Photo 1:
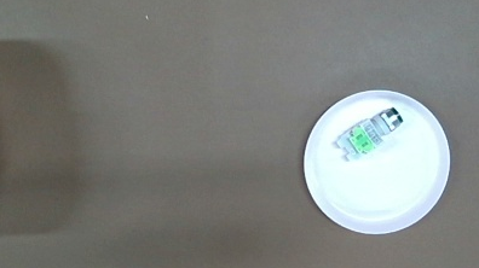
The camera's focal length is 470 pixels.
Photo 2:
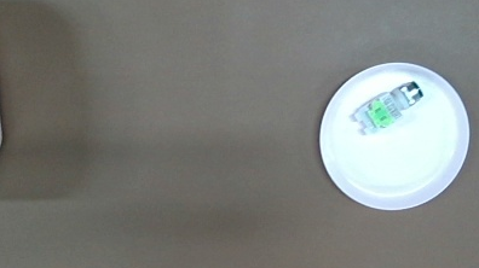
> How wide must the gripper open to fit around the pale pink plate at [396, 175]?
18.6 centimeters
